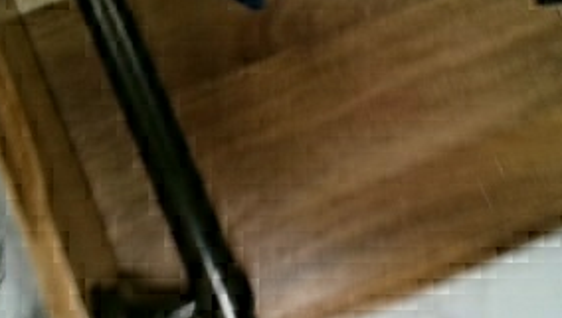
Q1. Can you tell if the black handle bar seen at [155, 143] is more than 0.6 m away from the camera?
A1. no

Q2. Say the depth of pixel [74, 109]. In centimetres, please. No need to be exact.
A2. 34 cm

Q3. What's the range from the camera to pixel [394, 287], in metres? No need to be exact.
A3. 0.33 m

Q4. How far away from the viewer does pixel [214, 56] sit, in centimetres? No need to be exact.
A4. 35 cm

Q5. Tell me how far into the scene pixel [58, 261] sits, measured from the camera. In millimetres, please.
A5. 232 mm

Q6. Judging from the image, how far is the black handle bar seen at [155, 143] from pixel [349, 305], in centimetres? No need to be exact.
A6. 14 cm

